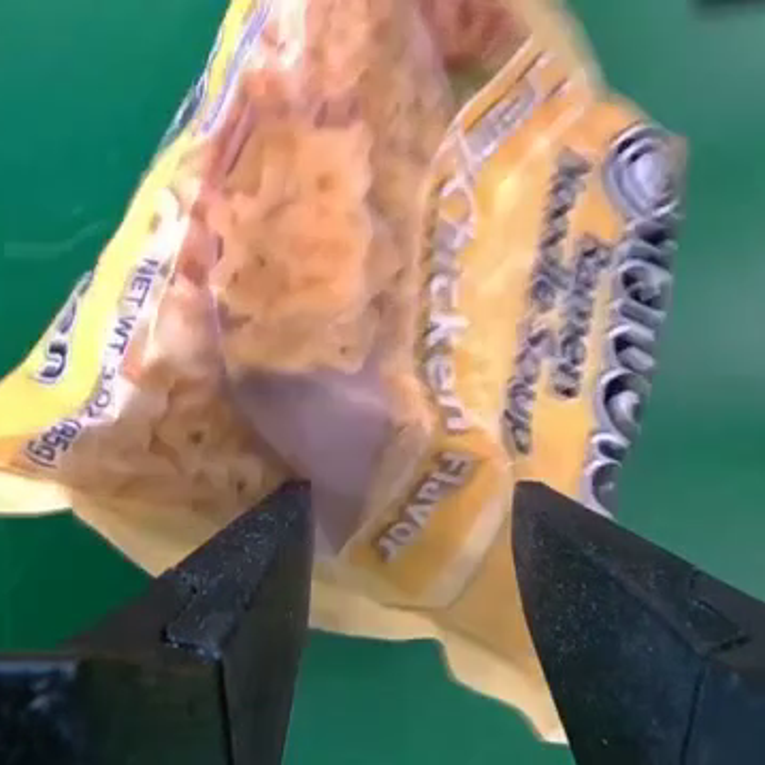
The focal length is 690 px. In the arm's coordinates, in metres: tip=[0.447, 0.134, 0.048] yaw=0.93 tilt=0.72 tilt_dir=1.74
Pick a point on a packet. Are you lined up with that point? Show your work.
Packet: pixel (367, 301)
Going straight down, the gripper lands at: (415, 511)
Offset right in the picture ~ -0.013 m
Offset up in the picture ~ 0.030 m
Picture right, in the arm's axes = (cos(yaw), sin(yaw)) = (cos(0.93), sin(0.93)) = (0.598, 0.802)
Picture up, in the arm's axes = (-sin(yaw), cos(yaw)) = (-0.802, 0.598)
Move = offset right * picture right + offset up * picture up = -0.013 * (0.598, 0.802) + 0.030 * (-0.802, 0.598) = (-0.032, 0.008) m
Target = tip + move = (0.447, 0.134) + (-0.032, 0.008) = (0.415, 0.142) m
Length of the move = sqrt((-0.032)**2 + 0.008**2) = 0.033 m
Lined up (within 0.02 m)? 0.033 >= 0.02, so no
